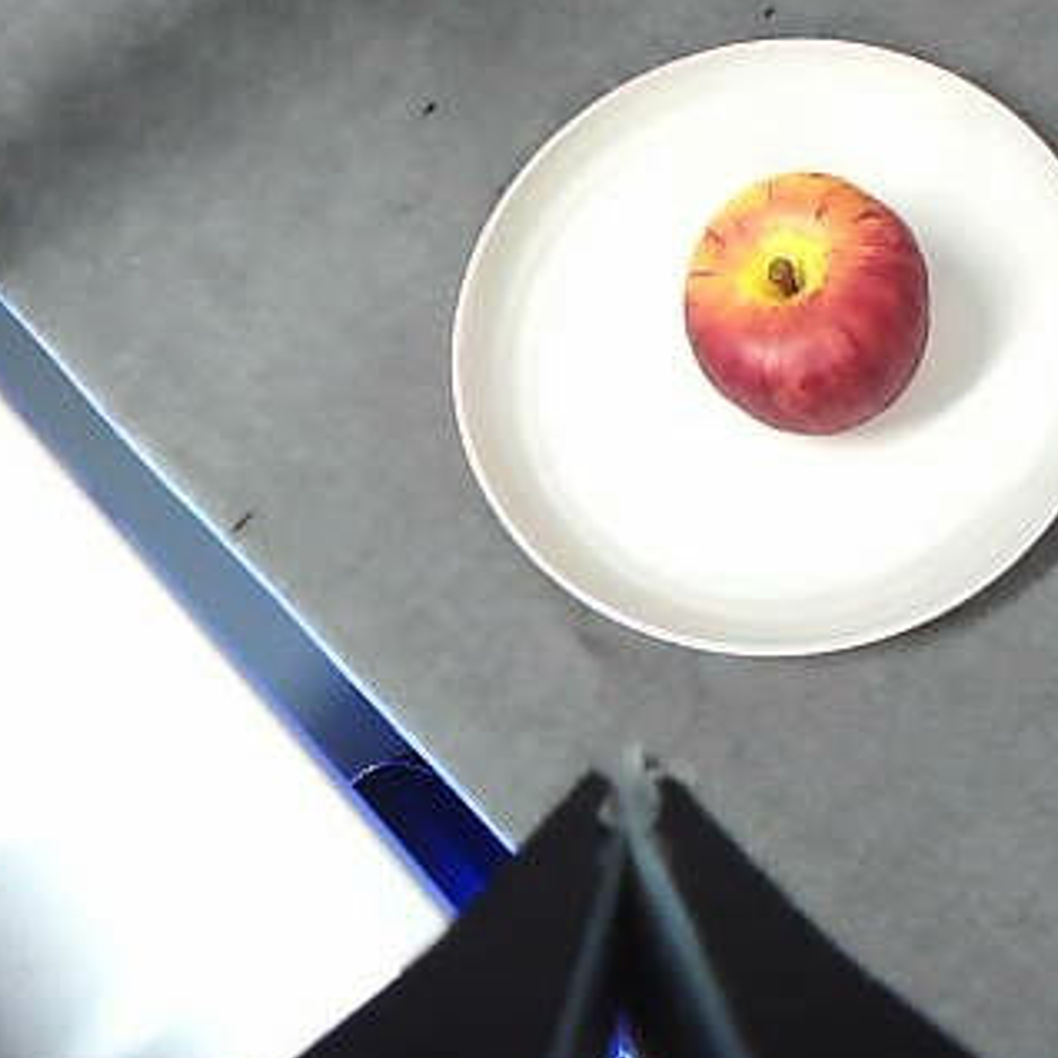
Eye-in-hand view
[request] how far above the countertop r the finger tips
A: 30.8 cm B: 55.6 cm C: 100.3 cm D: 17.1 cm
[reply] A
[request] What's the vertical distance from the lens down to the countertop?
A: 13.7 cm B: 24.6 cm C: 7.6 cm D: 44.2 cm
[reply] D
